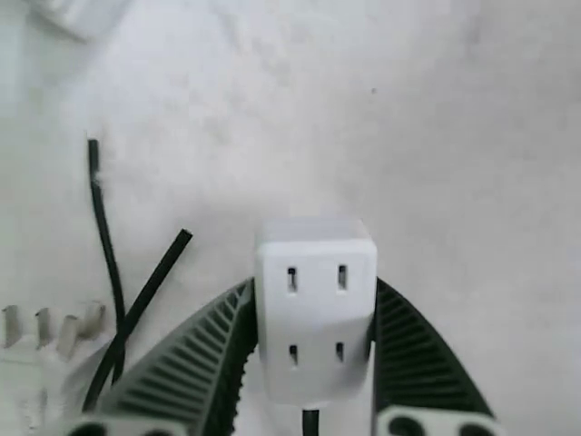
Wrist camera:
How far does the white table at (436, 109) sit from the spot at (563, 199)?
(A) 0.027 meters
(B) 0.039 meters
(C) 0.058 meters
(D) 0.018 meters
C
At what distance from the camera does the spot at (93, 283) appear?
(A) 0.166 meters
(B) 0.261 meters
A
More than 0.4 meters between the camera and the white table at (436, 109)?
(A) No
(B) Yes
A
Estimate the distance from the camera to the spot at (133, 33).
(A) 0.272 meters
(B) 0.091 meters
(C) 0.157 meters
C
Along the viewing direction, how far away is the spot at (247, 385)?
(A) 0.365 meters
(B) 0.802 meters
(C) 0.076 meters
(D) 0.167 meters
D
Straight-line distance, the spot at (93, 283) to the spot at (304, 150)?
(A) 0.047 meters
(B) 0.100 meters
B
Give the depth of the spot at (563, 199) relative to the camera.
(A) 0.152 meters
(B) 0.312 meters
A
